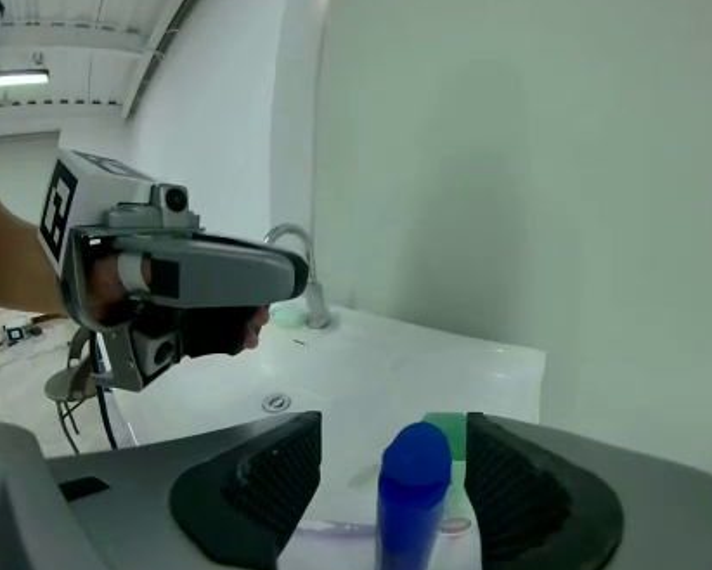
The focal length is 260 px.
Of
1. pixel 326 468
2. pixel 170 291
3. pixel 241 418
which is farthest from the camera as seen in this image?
pixel 241 418

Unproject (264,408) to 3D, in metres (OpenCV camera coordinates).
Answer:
(-0.214, 0.280, 0.561)

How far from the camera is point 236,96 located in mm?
852

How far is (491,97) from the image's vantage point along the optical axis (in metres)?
0.478

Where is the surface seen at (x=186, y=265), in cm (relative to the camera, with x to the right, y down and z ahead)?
(-8.9, -1.0, 12.7)

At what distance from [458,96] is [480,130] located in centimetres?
11.2

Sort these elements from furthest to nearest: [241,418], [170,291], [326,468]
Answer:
[241,418]
[326,468]
[170,291]

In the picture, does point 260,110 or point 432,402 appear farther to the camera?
point 260,110

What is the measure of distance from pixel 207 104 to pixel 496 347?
1527 mm

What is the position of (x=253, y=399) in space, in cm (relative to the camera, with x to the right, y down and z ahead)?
(-24.8, 27.1, 58.6)

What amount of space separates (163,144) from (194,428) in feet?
6.941

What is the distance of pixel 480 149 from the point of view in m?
0.523

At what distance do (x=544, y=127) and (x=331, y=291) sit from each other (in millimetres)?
776

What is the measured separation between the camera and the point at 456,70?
0.510 meters

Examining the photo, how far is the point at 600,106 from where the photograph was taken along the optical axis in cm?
33.7

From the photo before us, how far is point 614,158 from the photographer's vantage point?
347mm

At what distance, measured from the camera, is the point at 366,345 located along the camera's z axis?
0.565 meters

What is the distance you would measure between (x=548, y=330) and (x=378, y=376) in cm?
39.9

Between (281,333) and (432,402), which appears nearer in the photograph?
(432,402)

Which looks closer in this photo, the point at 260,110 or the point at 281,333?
the point at 281,333

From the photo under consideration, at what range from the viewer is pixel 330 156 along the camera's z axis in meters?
0.813

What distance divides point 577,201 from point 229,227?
1123mm

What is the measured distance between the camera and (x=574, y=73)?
349 mm
